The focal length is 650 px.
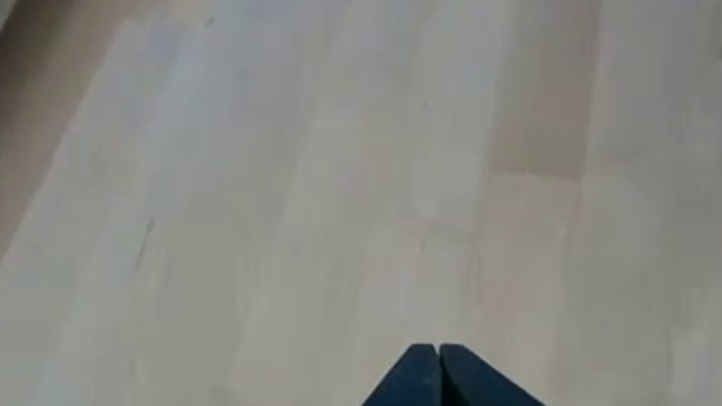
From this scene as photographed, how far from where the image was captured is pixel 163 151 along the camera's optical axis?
14.10 inches

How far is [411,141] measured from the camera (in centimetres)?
34.4

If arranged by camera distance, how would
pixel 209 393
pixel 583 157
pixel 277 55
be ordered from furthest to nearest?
pixel 277 55, pixel 583 157, pixel 209 393

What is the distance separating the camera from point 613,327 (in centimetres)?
28.0

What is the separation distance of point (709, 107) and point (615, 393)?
164mm

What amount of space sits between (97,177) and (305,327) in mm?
148

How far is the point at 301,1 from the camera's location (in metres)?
0.41

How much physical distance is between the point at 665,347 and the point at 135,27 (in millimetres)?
346

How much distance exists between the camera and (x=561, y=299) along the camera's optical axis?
0.29 metres

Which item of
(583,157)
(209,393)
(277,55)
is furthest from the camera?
(277,55)

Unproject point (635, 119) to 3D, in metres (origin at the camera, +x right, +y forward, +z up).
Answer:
(0.141, 0.336, 0.043)

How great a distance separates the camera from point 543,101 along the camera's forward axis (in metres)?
0.35

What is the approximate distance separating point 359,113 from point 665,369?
0.649ft

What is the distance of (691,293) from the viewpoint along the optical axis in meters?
0.28

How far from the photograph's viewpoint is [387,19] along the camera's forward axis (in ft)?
1.28

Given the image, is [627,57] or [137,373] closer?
[137,373]

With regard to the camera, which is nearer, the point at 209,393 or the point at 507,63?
the point at 209,393

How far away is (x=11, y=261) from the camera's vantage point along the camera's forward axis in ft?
1.09

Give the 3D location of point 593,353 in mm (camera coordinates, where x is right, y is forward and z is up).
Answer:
(101, 274, -65)

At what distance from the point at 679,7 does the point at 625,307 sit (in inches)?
7.47

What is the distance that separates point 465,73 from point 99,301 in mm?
225

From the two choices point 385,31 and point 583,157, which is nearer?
point 583,157

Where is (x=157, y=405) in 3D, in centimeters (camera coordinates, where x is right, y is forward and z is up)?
(-9.1, 28.3, -9.0)
